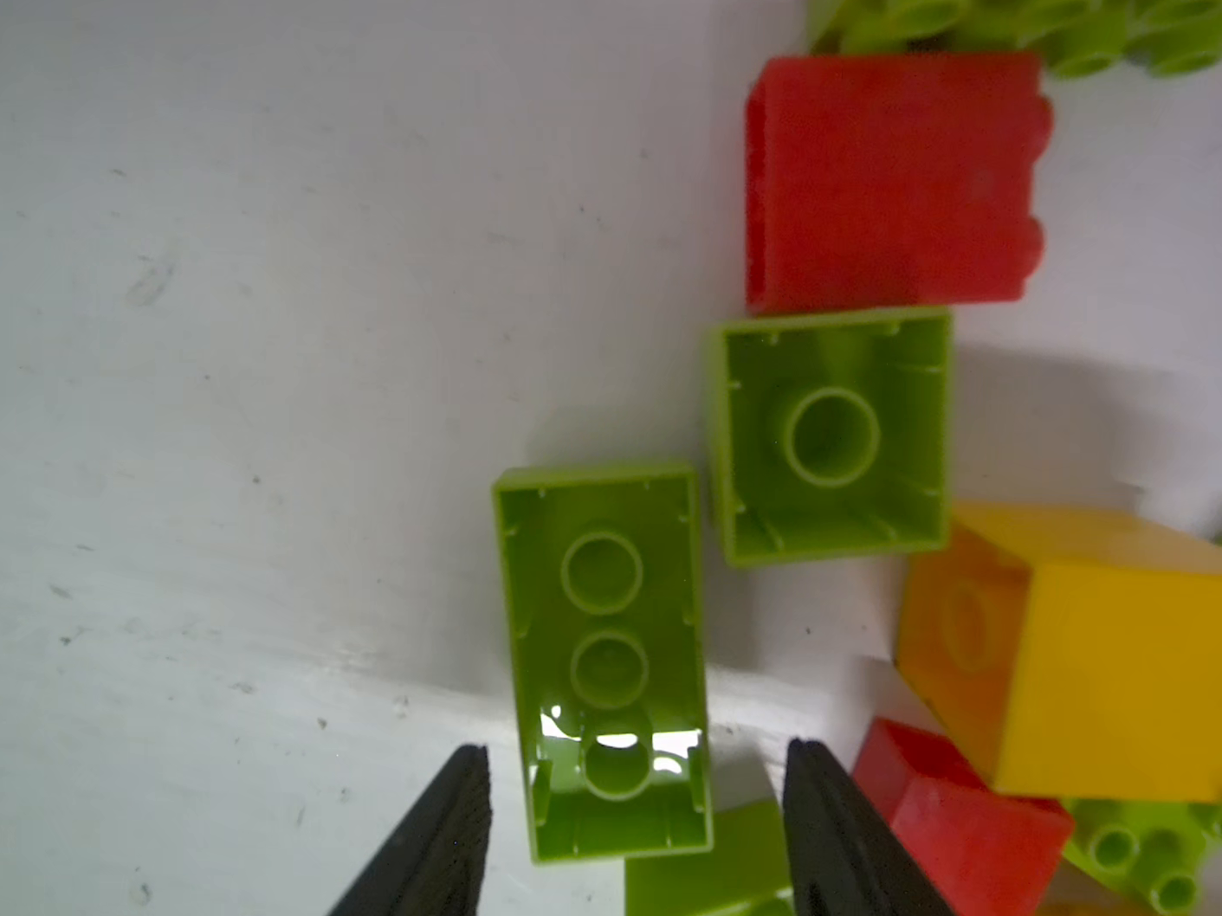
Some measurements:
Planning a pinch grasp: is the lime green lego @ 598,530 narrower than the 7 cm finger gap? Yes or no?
Yes
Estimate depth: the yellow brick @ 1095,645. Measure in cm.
Approximately 7.7 cm
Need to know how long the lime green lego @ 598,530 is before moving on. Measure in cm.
Approximately 6.4 cm
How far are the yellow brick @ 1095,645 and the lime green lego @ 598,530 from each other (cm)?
Approximately 6.9 cm
